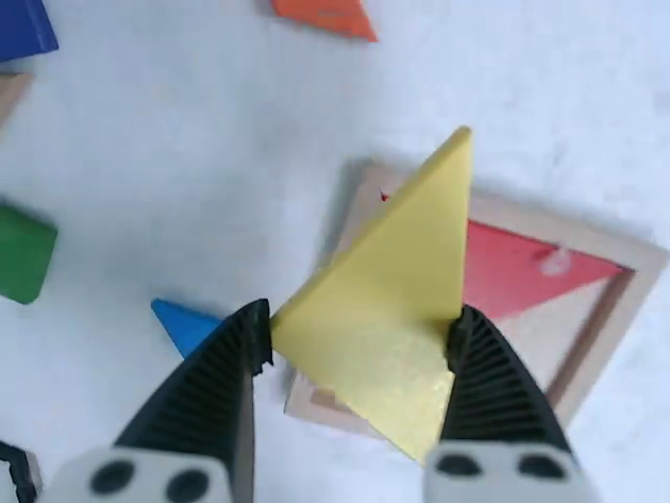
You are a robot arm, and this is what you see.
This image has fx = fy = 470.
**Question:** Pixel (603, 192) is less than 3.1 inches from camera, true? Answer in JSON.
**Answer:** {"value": false}

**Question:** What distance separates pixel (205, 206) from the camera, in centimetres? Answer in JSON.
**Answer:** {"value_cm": 17.4}

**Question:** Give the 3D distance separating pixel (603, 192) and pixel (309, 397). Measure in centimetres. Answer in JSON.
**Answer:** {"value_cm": 14.3}

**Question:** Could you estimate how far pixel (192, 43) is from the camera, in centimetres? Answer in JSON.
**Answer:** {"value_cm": 15.1}

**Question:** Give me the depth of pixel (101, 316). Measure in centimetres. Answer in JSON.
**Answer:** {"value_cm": 19.5}

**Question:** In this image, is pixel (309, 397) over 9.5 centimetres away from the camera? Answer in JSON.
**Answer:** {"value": true}

